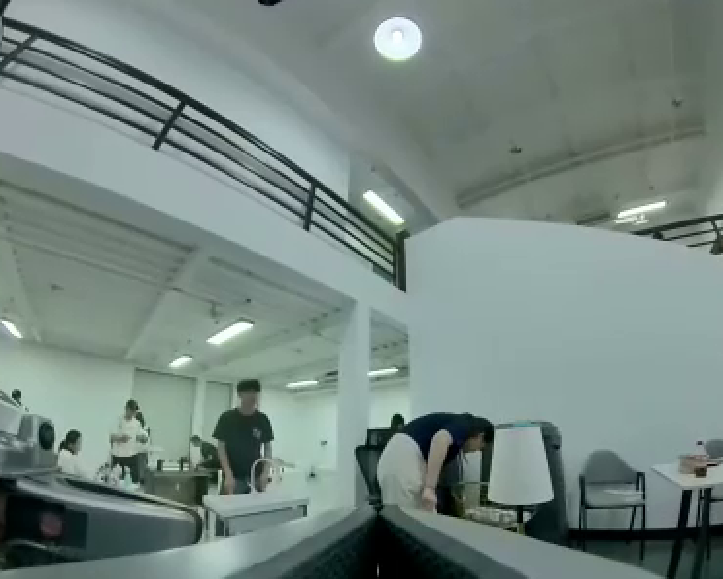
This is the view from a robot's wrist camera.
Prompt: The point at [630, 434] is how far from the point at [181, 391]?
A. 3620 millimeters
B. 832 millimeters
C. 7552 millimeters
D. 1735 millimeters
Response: C. 7552 millimeters

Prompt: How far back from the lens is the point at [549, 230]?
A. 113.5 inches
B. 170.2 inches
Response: A. 113.5 inches

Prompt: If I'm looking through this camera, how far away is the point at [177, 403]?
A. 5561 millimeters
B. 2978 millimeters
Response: A. 5561 millimeters

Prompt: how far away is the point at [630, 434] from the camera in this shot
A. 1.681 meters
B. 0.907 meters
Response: A. 1.681 meters

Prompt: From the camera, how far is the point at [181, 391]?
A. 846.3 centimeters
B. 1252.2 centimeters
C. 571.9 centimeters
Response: C. 571.9 centimeters

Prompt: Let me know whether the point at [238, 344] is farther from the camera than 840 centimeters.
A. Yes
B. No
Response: B. No

